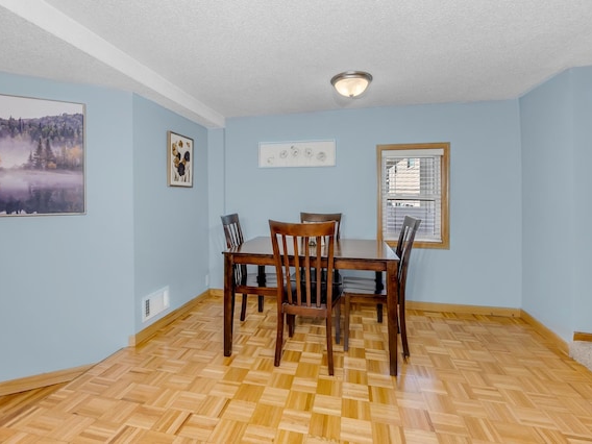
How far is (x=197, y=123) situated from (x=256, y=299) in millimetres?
2137

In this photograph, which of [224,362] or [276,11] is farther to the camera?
[224,362]

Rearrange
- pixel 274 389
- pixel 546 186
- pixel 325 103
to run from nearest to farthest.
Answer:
pixel 274 389, pixel 546 186, pixel 325 103

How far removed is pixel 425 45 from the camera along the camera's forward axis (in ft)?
6.98

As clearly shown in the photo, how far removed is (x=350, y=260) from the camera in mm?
2244

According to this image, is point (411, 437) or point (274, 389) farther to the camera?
point (274, 389)

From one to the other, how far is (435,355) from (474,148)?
2.10 metres

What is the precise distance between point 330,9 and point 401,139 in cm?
199

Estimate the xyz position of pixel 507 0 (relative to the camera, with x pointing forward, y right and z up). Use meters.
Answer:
(1.67, 1.07, 1.12)

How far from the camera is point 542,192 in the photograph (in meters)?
2.86

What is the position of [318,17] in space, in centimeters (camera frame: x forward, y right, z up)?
(179, 12, 113)

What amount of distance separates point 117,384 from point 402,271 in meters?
2.05

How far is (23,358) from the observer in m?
2.26

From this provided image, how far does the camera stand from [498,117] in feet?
10.7

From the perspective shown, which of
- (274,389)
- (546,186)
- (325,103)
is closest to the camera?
(274,389)

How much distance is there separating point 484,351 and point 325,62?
8.18 feet

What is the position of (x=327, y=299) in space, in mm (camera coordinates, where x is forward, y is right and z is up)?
(2149, 209, -514)

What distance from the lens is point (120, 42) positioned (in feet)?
6.70

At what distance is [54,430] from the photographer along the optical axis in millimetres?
1632

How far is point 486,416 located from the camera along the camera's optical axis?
1768 mm

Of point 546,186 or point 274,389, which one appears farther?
point 546,186

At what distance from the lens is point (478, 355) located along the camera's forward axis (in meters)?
2.46

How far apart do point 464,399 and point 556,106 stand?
2.34m
